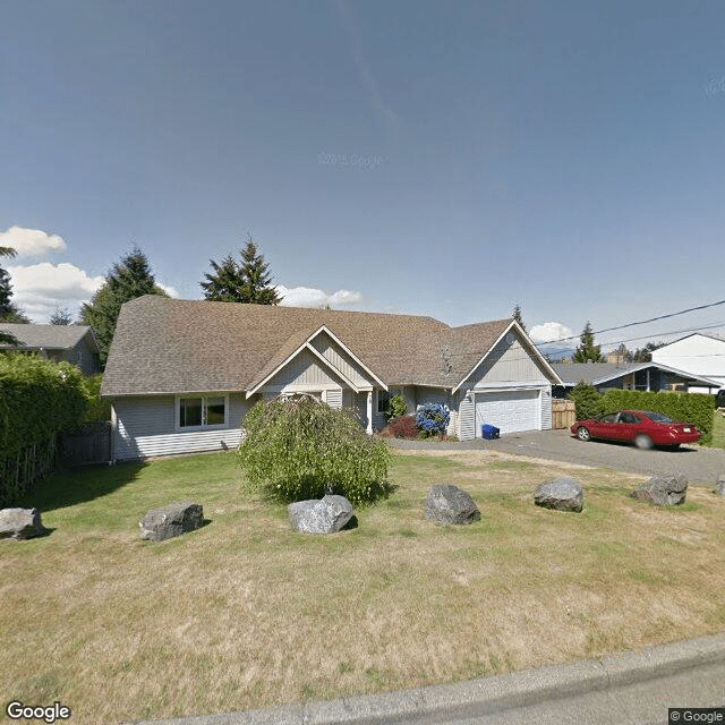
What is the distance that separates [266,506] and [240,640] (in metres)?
4.79

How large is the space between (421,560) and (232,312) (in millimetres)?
19354

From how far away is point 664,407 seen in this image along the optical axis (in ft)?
68.0

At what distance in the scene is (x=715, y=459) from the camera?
15.3 meters

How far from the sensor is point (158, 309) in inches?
808

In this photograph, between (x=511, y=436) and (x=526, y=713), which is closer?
(x=526, y=713)

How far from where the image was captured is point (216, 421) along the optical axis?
17172mm

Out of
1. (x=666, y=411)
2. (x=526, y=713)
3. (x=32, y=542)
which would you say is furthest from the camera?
(x=666, y=411)

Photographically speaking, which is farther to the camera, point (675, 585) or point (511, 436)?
point (511, 436)

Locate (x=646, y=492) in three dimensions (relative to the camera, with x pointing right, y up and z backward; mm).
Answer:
(6815, -3115, -9375)

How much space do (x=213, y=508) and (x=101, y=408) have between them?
1328 cm

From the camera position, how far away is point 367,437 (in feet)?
31.4

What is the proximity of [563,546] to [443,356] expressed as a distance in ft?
51.3

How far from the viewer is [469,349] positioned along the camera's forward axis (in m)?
21.6

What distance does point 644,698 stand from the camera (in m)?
3.92

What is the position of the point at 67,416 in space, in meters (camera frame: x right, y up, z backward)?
(-10.01, -1.83, -13.24)

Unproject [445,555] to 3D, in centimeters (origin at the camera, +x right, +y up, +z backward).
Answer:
(139, -322, -650)

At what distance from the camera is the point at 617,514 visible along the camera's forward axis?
335 inches

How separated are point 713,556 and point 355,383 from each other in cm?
1430

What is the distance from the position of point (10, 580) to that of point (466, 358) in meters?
19.0

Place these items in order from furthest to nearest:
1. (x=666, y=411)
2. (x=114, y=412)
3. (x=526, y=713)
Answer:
(x=666, y=411), (x=114, y=412), (x=526, y=713)

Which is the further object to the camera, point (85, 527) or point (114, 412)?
point (114, 412)

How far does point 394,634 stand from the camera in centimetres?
457
